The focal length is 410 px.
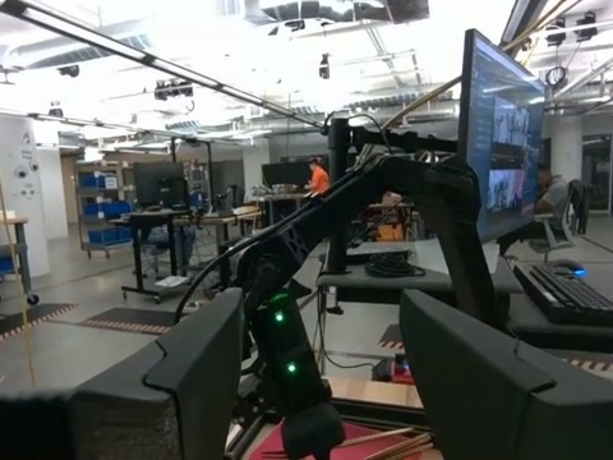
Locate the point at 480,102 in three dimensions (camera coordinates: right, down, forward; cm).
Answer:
(33.5, -24.6, 81.5)

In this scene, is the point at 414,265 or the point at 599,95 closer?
the point at 414,265

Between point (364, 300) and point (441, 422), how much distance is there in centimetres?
95.9

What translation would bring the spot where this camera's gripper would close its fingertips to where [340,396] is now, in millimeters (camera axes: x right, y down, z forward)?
(54, 273, 618)

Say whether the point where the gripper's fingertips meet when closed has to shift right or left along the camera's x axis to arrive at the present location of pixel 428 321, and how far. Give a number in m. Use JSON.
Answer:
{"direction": "right", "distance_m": 0.021}

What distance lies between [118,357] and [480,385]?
3.370 metres

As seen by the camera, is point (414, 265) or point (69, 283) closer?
point (414, 265)

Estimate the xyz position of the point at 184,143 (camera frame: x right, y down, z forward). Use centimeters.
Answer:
(-172.6, -121.5, 575.7)

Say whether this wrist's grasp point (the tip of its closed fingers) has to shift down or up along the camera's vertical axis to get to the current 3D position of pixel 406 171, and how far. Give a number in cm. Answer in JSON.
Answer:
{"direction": "up", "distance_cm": 8.6}

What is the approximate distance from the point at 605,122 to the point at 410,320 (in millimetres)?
6978

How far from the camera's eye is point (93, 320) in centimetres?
374.3

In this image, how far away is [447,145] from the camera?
3.543ft

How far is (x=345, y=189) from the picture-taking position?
45.9 cm

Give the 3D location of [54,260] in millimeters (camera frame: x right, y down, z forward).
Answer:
(-3552, 421, 5608)

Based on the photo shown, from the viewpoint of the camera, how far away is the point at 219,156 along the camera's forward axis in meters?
5.828

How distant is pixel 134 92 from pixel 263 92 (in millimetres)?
1777

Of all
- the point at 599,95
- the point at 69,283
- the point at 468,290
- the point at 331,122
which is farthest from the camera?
the point at 599,95

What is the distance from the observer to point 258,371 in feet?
1.525

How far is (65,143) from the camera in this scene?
5.711m

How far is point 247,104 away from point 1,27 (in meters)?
2.824

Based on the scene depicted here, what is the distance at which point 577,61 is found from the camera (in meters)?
5.380

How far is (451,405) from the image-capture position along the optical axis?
79 mm

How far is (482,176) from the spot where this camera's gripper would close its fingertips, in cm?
84.8

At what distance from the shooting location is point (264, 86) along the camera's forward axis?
5570 millimetres

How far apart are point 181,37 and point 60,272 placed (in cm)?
346.9

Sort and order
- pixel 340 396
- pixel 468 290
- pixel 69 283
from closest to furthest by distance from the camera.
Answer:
pixel 468 290 → pixel 340 396 → pixel 69 283

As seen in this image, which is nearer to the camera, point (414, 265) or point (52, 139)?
point (414, 265)
